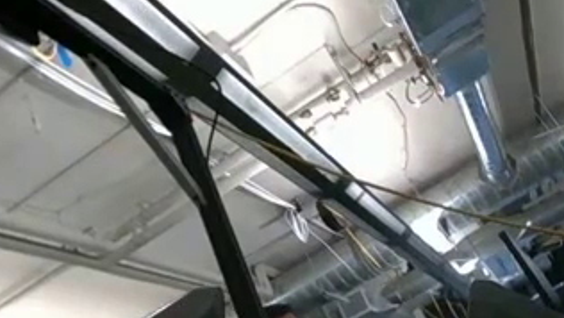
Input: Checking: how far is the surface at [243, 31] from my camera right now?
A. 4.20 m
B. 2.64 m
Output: B. 2.64 m
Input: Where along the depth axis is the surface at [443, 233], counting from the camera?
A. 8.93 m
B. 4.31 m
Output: B. 4.31 m
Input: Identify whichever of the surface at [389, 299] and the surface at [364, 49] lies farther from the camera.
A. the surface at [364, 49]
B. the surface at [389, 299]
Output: B. the surface at [389, 299]
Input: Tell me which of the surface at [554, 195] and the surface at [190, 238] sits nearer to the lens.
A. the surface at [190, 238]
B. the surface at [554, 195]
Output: A. the surface at [190, 238]
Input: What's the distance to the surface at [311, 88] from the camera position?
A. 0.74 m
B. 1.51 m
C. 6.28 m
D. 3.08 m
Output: D. 3.08 m
